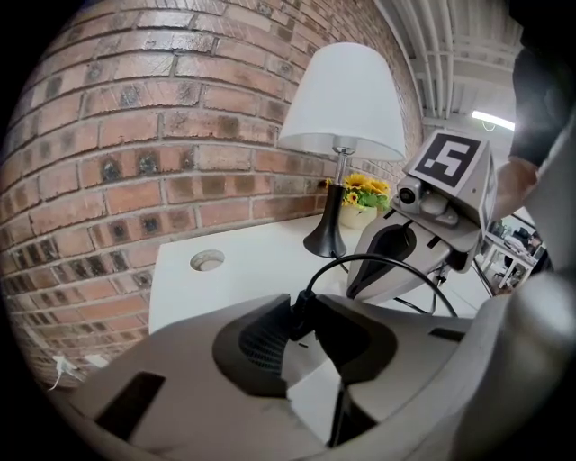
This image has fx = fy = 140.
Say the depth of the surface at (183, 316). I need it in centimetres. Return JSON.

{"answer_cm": 10.8}

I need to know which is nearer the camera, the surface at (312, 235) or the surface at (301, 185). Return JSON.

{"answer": "surface at (312, 235)"}

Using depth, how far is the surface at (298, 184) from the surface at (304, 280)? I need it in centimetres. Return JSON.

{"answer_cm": 28.2}

